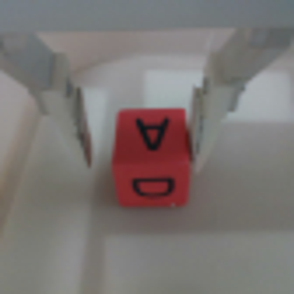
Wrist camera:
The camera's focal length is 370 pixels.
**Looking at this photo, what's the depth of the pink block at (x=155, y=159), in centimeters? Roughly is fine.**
About 17 centimeters.

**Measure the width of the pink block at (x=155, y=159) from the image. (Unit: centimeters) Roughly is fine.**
About 3 centimeters.

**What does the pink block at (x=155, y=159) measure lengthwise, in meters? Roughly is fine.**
About 0.05 meters.

